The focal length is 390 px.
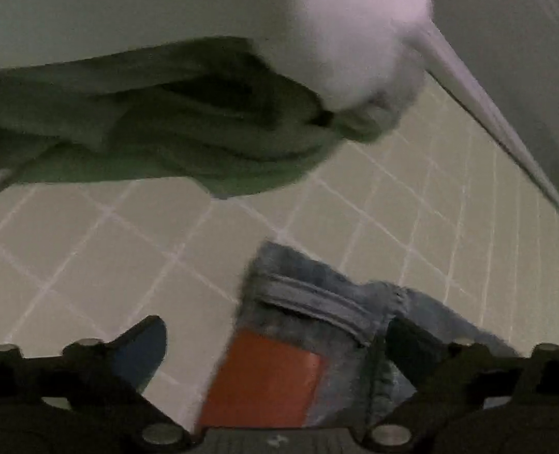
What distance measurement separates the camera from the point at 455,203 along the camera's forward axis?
276 mm

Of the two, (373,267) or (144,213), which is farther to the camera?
(373,267)

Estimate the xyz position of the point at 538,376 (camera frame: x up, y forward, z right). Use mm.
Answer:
(-35, 70, 60)

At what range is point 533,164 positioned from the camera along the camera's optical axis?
0.357 metres

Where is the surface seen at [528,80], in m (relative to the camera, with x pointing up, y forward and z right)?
(0.143, 0.301, 0.247)

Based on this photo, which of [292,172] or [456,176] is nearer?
[292,172]

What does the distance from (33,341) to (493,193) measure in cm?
35.3

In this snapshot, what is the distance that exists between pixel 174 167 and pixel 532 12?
1.082ft

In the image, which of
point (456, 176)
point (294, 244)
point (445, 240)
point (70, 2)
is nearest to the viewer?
point (70, 2)

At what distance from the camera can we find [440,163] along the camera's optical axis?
291mm

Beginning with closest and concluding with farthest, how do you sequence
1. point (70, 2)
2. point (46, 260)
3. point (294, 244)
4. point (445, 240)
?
point (70, 2) < point (46, 260) < point (294, 244) < point (445, 240)

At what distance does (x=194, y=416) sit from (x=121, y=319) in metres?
0.051

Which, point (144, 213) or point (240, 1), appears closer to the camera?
point (240, 1)

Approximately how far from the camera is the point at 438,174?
0.923ft

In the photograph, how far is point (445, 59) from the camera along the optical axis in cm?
33.2

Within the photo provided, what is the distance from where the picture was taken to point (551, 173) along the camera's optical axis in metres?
0.354

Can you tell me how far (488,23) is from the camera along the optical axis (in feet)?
0.940

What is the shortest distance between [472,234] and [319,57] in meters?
0.203

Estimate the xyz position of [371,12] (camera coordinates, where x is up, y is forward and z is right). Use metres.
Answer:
(0.085, 0.133, 0.037)

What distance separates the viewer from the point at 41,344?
5.00 inches

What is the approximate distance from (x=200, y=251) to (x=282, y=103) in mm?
80

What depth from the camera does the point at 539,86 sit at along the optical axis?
0.297 metres

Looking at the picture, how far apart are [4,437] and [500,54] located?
42.0 centimetres
